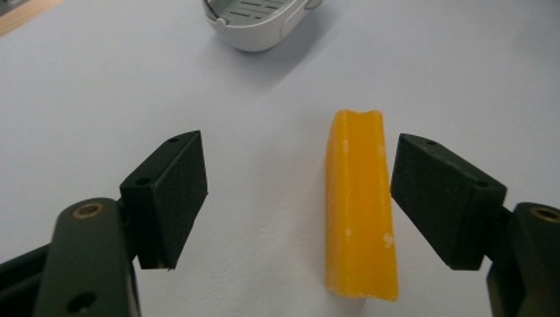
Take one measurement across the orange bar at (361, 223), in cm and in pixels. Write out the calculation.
Real size ≈ 10.4 cm
Edge pixels: (361, 112), (361, 297)
Size in pixels = 297 − 112 = 185 px
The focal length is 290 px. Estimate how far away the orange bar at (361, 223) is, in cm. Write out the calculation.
Depth = focal length × real size / size in pixels = 290 × 10.4 / 185 = 16.3 cm
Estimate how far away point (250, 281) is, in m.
0.201
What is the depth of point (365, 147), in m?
0.169
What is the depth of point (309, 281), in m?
0.200
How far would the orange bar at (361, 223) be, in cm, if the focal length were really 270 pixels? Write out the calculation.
Depth = focal length × real size / size in pixels = 270 × 10.4 / 185 = 15.2 cm
